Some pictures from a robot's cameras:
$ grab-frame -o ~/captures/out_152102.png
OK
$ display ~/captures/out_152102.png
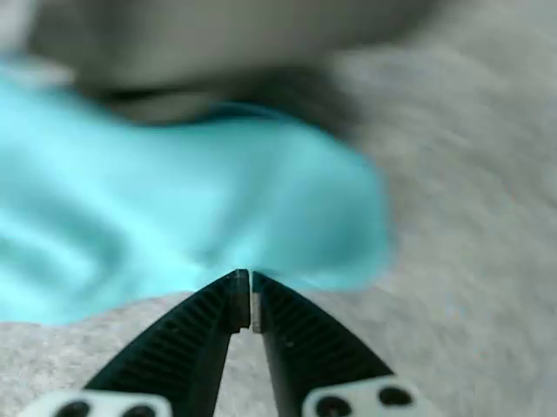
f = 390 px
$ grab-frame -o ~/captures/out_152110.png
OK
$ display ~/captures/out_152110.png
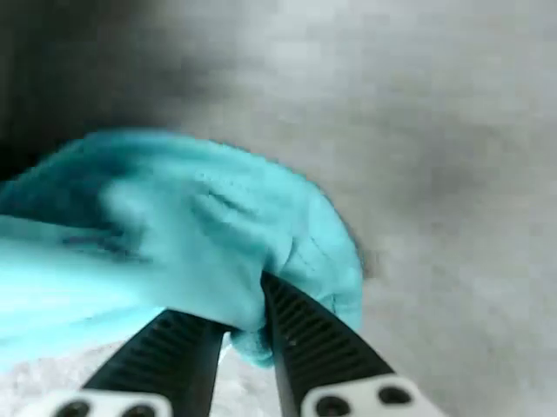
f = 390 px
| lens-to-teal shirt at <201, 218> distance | 118 millimeters |
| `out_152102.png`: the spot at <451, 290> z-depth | 170 millimeters |
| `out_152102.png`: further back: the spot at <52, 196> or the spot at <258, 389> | the spot at <258, 389> |
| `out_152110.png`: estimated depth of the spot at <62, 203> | 114 millimeters |
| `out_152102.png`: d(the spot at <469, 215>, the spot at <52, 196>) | 155 millimeters |
